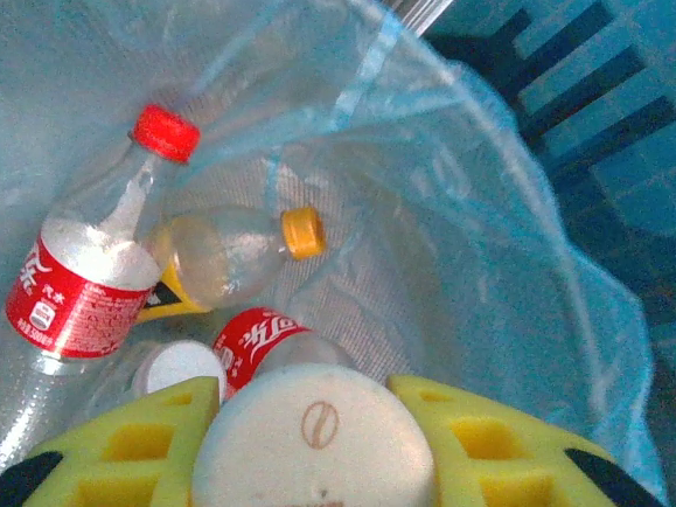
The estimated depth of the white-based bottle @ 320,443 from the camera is 59 mm.
